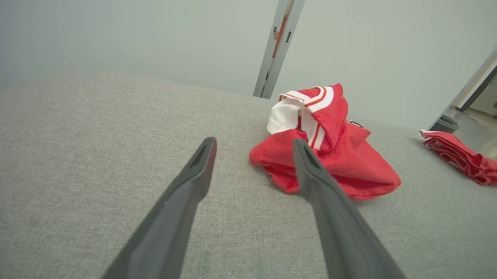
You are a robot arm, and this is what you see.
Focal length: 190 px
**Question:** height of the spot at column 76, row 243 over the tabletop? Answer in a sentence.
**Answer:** Relative to the tabletop, the height of the spot at column 76, row 243 is 0.0 inches.

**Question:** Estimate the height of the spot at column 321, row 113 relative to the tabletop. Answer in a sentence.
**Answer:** Measured up from the tabletop, the spot at column 321, row 113 is at 3.7 inches.

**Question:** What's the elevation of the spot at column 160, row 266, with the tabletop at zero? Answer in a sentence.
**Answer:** The spot at column 160, row 266 is 4.5 inches above the tabletop.

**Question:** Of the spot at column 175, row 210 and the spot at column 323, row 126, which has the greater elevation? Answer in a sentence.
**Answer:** The one that's higher is the spot at column 175, row 210.

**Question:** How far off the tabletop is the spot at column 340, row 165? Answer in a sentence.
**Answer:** The spot at column 340, row 165 is 2.4 inches above the tabletop.

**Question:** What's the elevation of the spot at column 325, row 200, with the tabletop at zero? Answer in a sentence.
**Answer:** The spot at column 325, row 200 is 5.0 inches above the tabletop.

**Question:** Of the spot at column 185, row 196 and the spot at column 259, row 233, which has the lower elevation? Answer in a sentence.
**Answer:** Of the spot at column 185, row 196 and the spot at column 259, row 233, the spot at column 259, row 233 is lower.

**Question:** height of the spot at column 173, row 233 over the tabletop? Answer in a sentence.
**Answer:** Measured up from the tabletop, the spot at column 173, row 233 is at 4.5 inches.

